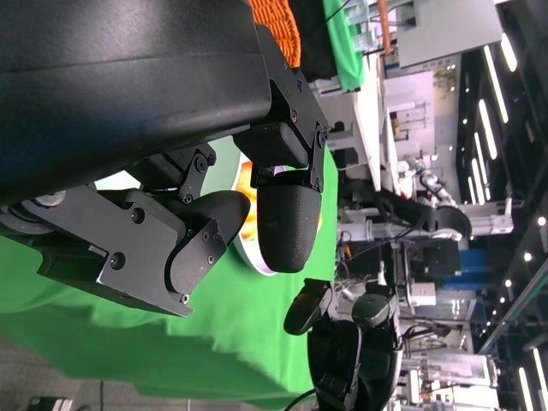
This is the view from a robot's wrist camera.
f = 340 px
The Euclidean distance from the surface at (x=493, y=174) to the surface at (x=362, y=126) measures 418.1 cm.
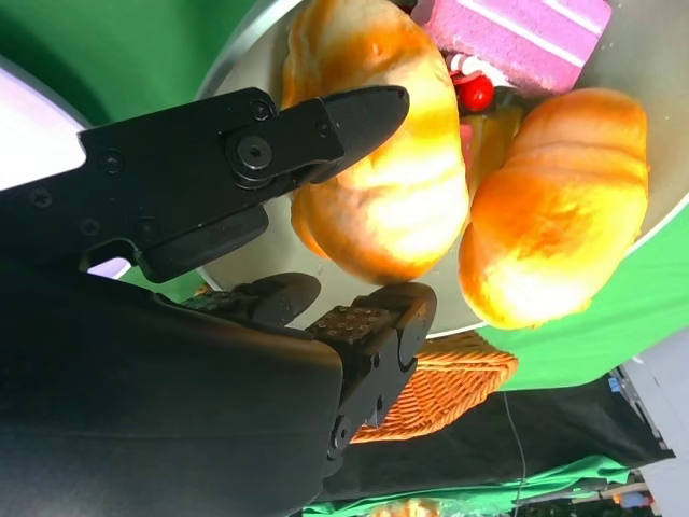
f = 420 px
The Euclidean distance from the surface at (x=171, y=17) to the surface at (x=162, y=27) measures 0.6 cm.
